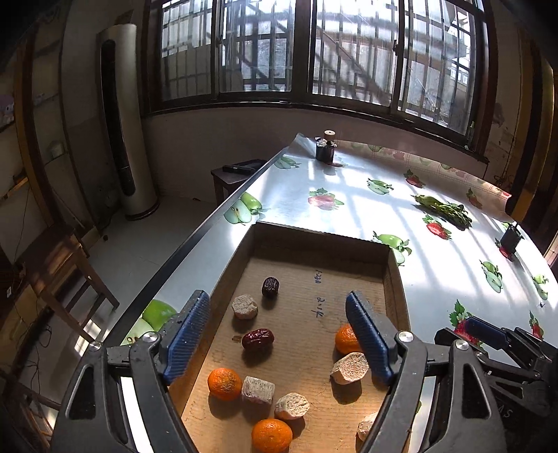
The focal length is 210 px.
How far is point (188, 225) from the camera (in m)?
1.571
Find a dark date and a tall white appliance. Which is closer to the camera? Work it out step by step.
Dark date: pixel (270, 286), depth ≈ 24.1 cm
Tall white appliance: pixel (122, 118), depth ≈ 110.0 cm
Compare the depths: 24.1 < 110.0
Closer to the camera: dark date
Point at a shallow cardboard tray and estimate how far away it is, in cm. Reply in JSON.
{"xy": [314, 233], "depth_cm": 29.1}
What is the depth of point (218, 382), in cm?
14.4
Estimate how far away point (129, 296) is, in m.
1.031
